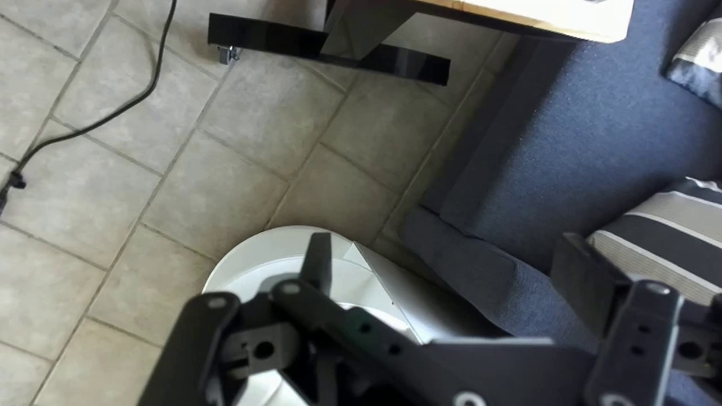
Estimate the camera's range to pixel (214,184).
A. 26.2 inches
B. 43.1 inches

B

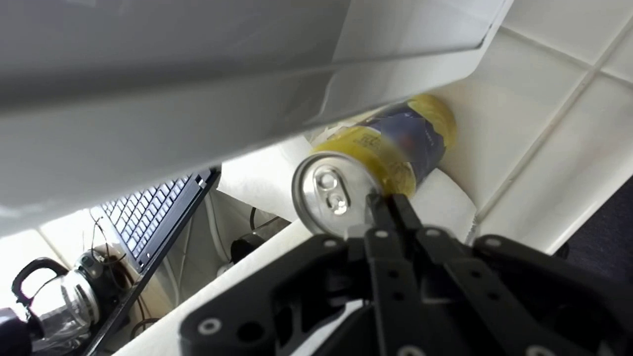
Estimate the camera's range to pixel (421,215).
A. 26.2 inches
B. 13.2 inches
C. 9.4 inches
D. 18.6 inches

C

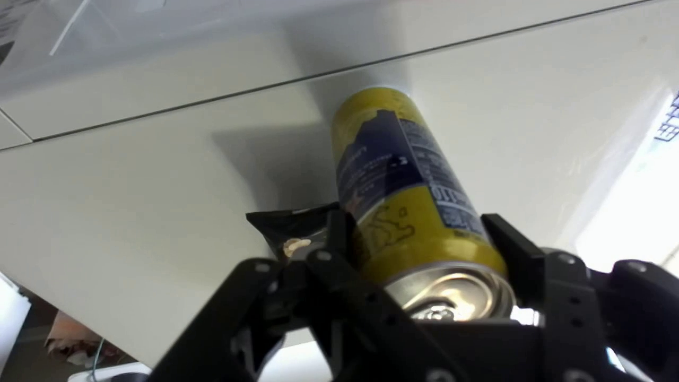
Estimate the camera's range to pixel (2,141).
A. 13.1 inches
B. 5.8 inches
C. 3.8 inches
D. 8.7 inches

D

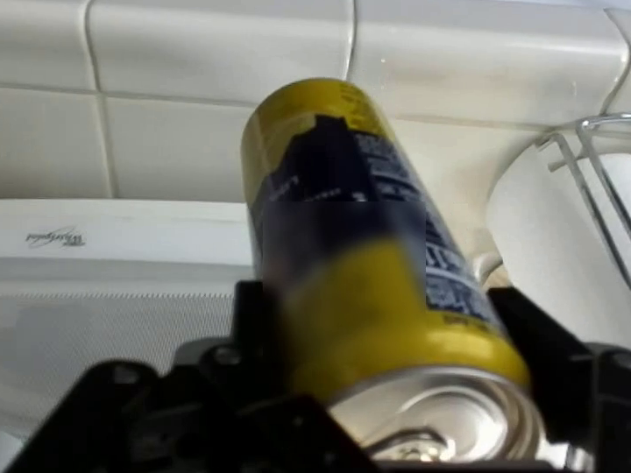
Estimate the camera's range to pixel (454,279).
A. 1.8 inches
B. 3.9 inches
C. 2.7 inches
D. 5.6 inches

D

